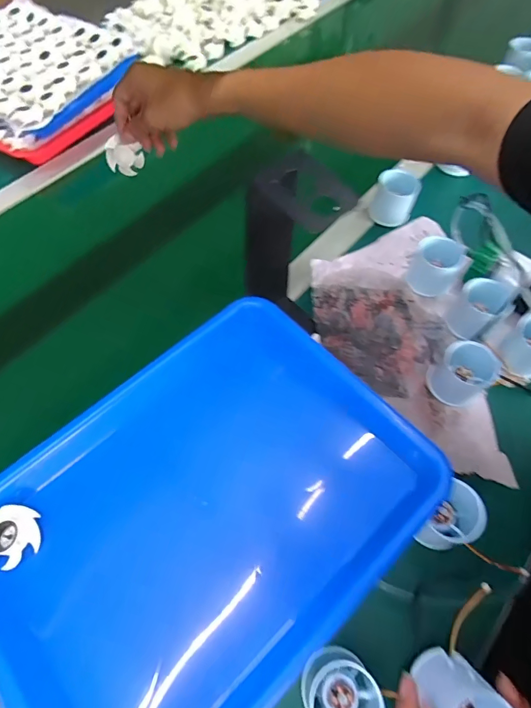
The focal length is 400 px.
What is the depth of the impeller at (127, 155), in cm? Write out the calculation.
Edges: (116, 134), (116, 173)
Physical size ~ 4.7 cm
Size in pixels = 173 - 134 = 39 px
Depth = focal length * physical size / size in pixels = 400 * 4.7 / 39 = 48.2 cm
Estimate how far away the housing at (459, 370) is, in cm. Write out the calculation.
Edges: (436, 400), (489, 348)
Physical size ~ 7.8 cm
Size in pixels = sqrt((489 - 436)**2 + (400 - 348)**2) = 74 px
Depth = focal length * physical size / size in pixels = 400 * 7.8 / 74 = 42.2 cm
